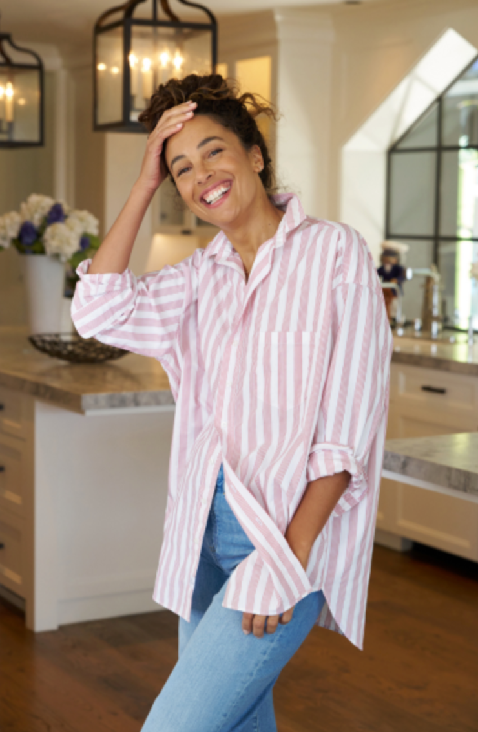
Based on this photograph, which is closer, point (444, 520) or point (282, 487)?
point (282, 487)

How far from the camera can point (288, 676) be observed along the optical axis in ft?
9.37

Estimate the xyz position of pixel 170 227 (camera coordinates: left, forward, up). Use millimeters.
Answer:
(449, 6207, 912)

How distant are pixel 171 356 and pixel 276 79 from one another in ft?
13.0

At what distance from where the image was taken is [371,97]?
507 cm

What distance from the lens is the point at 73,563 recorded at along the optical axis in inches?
127

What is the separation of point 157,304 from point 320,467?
16.4 inches

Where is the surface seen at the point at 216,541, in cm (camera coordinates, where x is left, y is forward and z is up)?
(3, 140, -26)

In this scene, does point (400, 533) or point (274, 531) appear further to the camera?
point (400, 533)

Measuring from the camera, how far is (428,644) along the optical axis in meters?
3.14

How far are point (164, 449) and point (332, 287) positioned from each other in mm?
2125

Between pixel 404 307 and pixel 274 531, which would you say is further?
pixel 404 307

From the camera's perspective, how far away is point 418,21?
15.6ft

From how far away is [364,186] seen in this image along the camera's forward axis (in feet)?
17.5

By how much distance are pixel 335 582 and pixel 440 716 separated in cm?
147

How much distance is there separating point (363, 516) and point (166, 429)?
2.02m

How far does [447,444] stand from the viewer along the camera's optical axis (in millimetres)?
1806

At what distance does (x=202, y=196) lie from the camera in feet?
4.63

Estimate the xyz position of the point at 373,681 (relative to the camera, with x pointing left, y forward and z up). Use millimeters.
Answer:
(-405, 2834, -949)

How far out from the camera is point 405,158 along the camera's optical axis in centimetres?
525

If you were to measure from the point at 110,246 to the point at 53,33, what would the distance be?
4975mm

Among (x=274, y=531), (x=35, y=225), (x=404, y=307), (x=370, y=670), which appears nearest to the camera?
(x=274, y=531)

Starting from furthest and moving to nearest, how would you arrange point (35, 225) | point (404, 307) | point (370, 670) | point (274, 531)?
point (404, 307)
point (35, 225)
point (370, 670)
point (274, 531)
